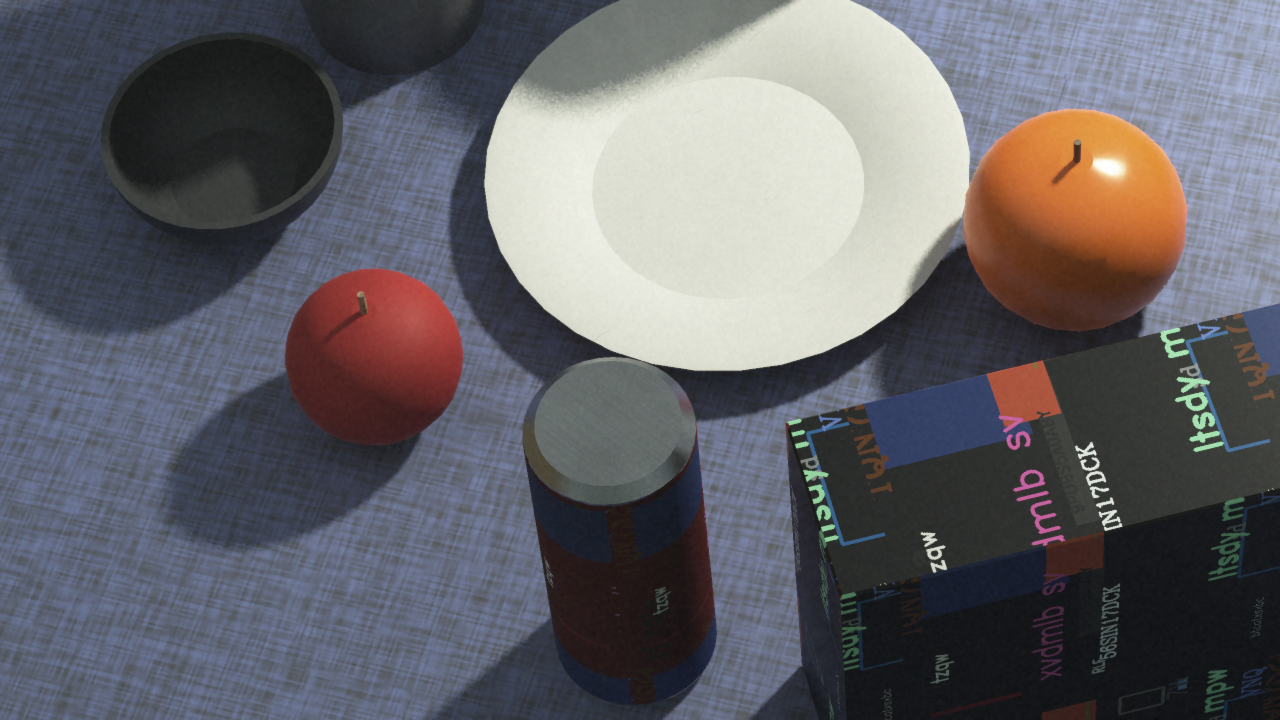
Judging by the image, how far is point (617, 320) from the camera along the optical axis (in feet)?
4.840

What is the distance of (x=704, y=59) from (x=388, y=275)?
16.4cm

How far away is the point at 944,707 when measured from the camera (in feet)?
4.342

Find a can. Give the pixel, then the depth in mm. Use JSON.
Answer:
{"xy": [622, 529], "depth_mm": 1310}

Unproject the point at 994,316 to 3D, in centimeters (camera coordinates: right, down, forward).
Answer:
(12.2, -1.5, 148.1)

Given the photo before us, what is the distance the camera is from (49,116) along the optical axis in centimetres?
155.5

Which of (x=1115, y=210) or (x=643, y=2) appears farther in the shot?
(x=643, y=2)

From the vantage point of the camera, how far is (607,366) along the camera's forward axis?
51.97 inches

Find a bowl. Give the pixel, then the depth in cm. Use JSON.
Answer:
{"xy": [223, 137], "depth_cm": 154.0}

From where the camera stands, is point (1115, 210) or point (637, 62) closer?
point (1115, 210)

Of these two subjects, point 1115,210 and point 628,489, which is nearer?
point 628,489

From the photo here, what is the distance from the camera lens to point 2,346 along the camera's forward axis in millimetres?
1501

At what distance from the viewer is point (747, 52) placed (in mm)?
1541

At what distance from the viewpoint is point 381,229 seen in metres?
1.518

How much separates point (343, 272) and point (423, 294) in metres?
0.073

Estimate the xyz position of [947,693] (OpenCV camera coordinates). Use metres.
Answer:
(0.094, 0.102, 1.316)

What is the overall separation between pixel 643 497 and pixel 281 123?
29.9 centimetres

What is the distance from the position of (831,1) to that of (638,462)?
0.297 metres

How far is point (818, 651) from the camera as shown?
1350 mm
